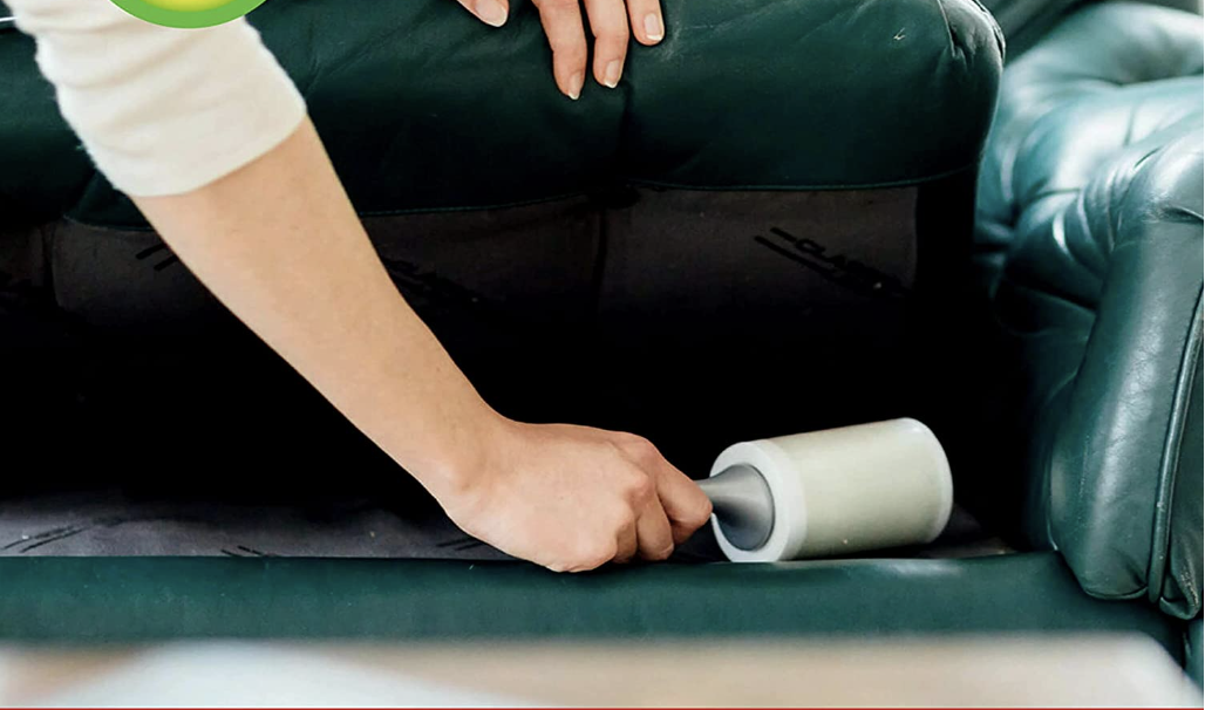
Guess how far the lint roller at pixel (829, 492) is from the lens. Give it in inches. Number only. 29.9
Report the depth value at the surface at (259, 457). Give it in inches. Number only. 33.0
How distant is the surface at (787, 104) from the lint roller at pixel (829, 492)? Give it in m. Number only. 0.161
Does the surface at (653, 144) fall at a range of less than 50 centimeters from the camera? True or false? False
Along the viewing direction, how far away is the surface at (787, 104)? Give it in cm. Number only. 75.3
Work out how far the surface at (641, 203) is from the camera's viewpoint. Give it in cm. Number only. 78.9
